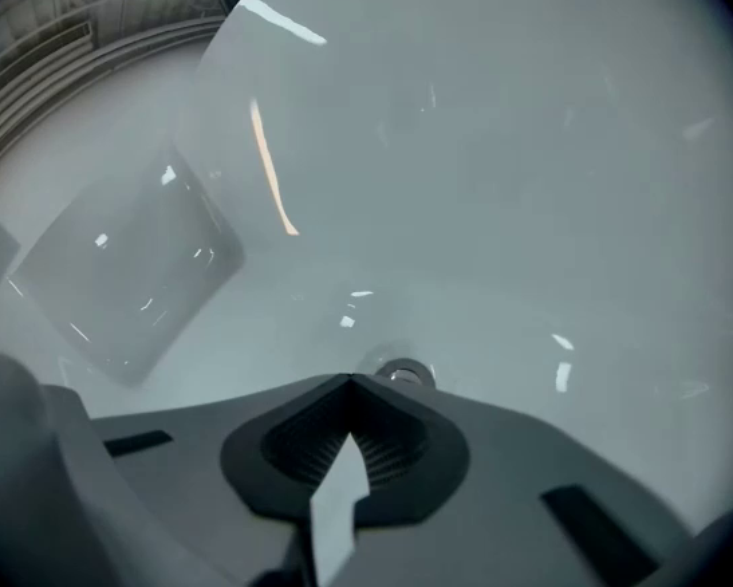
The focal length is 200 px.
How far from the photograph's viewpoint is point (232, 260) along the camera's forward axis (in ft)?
1.502

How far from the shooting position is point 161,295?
36.8 centimetres

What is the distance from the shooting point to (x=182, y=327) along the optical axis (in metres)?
0.400

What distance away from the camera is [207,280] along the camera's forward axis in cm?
43.2

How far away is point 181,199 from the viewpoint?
37.2 cm

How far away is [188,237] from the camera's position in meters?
0.400

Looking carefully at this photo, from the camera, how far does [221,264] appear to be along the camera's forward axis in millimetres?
450

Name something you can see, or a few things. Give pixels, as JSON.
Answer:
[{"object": "stopper", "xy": [404, 373]}]
